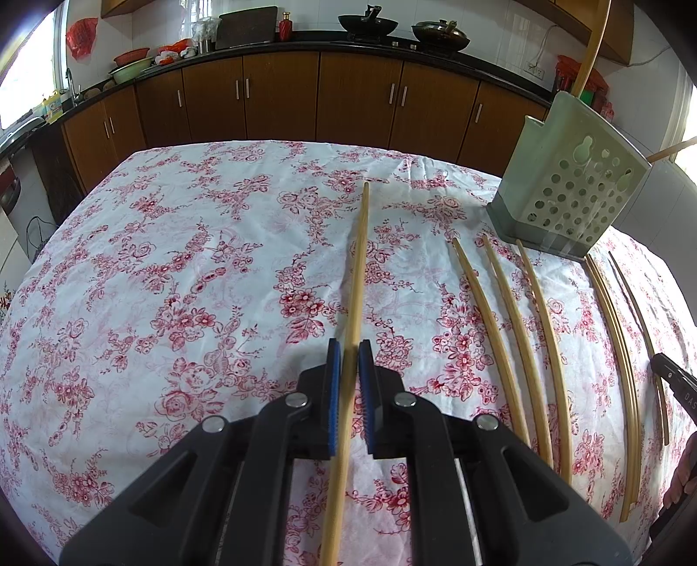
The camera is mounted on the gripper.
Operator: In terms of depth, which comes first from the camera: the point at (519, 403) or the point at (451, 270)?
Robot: point at (519, 403)
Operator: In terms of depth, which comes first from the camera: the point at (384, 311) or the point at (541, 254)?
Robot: point at (384, 311)
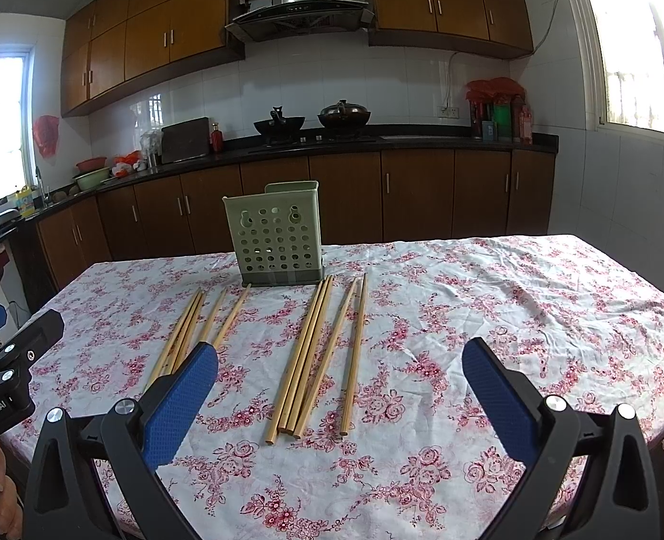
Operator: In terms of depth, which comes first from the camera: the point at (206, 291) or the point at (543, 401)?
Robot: point at (543, 401)
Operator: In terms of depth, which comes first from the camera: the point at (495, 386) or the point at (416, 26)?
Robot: point at (495, 386)
